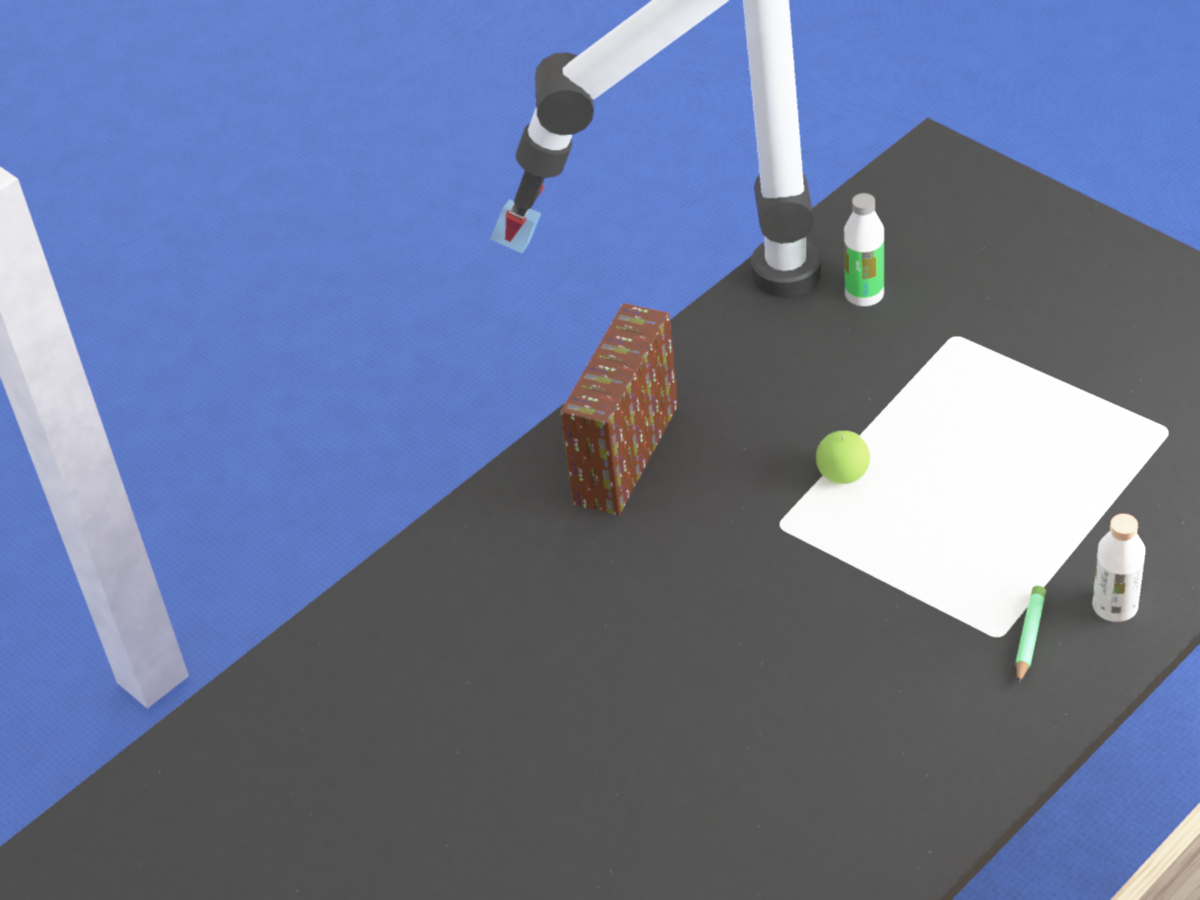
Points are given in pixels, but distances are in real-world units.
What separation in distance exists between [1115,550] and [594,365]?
675 mm

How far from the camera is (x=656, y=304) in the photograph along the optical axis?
15.033 feet

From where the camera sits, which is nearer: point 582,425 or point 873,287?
point 582,425

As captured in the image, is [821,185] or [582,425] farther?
[821,185]

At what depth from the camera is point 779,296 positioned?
3.215 metres

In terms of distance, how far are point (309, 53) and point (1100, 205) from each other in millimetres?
2441

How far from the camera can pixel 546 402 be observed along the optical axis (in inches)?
174.06

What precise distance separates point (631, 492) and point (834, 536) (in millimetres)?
269

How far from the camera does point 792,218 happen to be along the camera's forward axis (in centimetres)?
312.3

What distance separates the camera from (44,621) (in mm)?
4151

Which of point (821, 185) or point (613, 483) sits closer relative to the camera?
point (613, 483)

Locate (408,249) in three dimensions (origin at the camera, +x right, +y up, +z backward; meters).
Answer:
(-0.389, 0.407, -4.759)

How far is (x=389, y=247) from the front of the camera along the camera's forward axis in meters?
4.768

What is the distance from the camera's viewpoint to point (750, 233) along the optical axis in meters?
4.702

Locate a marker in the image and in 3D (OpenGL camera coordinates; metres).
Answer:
(1030, 630), at (0.508, -0.213, -2.762)

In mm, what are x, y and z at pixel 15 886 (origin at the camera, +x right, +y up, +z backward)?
(-663, -495, -2656)

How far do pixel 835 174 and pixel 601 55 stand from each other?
6.309 ft

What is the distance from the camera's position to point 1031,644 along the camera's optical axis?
2.750 m
